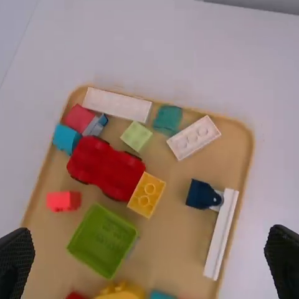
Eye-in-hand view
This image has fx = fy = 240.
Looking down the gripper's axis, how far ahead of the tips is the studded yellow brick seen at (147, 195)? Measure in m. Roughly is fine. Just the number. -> 0.18
